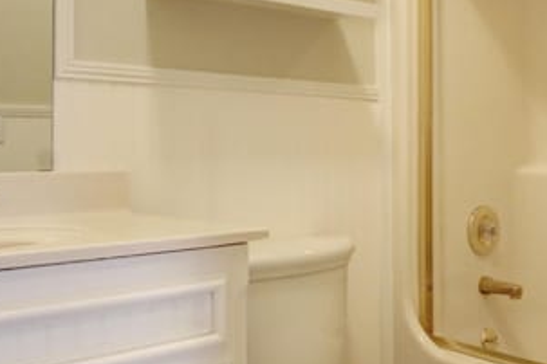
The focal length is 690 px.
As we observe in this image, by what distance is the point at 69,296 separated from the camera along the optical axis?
970mm

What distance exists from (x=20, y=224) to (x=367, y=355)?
1.09 meters

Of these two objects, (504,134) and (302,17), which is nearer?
(302,17)

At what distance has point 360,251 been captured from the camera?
79.8 inches

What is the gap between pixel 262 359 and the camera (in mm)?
1534

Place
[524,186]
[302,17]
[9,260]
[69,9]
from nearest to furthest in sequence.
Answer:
[9,260]
[69,9]
[302,17]
[524,186]

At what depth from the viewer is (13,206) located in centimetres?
142

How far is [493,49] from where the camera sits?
2.27 meters

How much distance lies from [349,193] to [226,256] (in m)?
0.93

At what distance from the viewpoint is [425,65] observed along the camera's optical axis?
2015 mm

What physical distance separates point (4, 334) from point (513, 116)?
6.15 feet

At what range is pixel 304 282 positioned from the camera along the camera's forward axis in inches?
61.7

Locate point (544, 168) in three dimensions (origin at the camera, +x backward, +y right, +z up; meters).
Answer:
(-2.31, 0.93, 0.05)

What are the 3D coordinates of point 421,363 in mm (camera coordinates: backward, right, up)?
(-1954, 418, -508)

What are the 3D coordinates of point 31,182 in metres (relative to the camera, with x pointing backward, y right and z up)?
(-1.44, -0.48, 0.00)

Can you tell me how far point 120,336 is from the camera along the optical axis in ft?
3.34

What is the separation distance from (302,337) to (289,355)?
0.15ft

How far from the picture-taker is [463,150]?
7.11 feet

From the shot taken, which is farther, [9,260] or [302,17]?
[302,17]

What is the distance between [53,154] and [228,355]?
645 millimetres

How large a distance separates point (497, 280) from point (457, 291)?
0.58 feet

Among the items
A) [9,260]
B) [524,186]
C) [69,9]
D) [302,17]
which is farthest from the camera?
[524,186]

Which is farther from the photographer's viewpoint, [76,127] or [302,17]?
[302,17]
